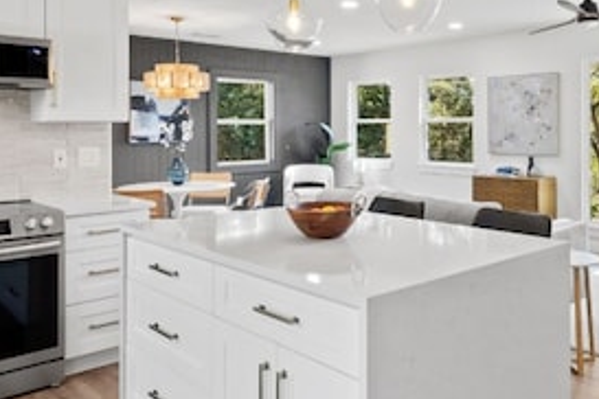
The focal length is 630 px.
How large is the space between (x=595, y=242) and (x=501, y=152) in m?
1.55

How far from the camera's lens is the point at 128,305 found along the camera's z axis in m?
2.85

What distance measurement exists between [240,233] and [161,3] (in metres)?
3.73

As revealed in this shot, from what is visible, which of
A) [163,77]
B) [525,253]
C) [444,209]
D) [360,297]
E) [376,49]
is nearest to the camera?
[360,297]

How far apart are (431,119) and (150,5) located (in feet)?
13.1

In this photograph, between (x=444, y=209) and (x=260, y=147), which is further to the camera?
(x=260, y=147)

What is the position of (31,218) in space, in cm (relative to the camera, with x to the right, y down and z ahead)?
(-129, 7, 341)

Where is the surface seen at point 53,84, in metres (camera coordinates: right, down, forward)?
(-1.34, -0.67, 3.75)

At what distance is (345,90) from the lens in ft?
30.4

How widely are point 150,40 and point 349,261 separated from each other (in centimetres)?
642

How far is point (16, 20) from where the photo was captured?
3.65 metres

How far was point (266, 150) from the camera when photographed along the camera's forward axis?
898cm

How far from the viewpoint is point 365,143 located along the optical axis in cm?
919

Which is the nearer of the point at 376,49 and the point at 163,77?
the point at 163,77

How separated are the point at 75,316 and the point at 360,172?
580 cm

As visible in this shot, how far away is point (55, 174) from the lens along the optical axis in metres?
4.08

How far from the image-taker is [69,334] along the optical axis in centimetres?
364

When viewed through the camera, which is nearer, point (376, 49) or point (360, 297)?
point (360, 297)

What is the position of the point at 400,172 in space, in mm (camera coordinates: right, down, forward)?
(1425, -396, 8616)

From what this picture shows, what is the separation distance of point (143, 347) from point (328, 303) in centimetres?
127

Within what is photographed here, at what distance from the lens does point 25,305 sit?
137 inches

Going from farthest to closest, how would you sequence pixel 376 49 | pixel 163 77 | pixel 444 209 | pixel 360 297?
pixel 376 49, pixel 163 77, pixel 444 209, pixel 360 297

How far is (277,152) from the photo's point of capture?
9.03 meters
